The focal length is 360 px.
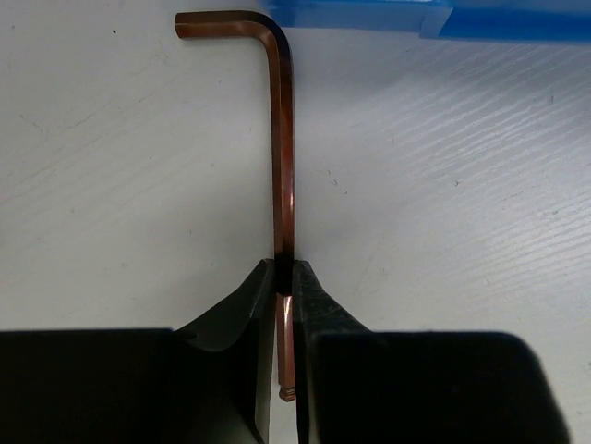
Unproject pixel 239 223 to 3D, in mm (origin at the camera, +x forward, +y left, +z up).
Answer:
(149, 24, 2)

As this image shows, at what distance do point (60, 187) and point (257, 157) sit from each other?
89 millimetres

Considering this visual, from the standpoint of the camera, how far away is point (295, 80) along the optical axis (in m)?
0.129

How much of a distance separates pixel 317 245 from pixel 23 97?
13.3cm

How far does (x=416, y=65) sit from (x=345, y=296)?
92mm

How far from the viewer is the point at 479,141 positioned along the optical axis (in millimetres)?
127

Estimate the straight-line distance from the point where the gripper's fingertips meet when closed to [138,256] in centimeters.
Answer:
6.7

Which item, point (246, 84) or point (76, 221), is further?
point (76, 221)

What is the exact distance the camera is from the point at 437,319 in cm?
15.0

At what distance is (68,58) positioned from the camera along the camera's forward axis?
0.138m

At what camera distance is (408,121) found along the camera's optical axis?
5.06 inches

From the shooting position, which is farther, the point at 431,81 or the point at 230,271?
the point at 230,271

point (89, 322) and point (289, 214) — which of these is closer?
point (289, 214)

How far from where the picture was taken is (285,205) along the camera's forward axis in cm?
14.1

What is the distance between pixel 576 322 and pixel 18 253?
246 millimetres

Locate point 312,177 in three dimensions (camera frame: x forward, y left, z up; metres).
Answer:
(0.139, -0.006, 0.019)

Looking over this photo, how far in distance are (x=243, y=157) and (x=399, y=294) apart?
0.276 feet

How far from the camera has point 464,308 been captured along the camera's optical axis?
0.147 m

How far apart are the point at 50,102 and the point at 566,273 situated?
0.214 metres

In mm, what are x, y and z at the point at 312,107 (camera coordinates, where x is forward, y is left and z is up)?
(131, -5, 43)

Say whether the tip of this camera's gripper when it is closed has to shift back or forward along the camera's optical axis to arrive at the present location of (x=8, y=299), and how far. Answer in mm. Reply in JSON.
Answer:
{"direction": "forward", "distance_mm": 29}

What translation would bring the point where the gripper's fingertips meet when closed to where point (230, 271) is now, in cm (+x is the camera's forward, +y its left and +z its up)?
(0.7, 2.3, -0.3)

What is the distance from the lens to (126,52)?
0.134 m

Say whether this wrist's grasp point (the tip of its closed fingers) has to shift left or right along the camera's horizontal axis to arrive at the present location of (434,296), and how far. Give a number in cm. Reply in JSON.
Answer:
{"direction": "right", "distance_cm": 6.2}

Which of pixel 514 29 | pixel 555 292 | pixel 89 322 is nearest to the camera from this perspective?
pixel 514 29

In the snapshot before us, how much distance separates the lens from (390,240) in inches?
5.62

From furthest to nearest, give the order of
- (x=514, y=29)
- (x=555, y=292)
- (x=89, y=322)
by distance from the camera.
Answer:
(x=89, y=322), (x=555, y=292), (x=514, y=29)
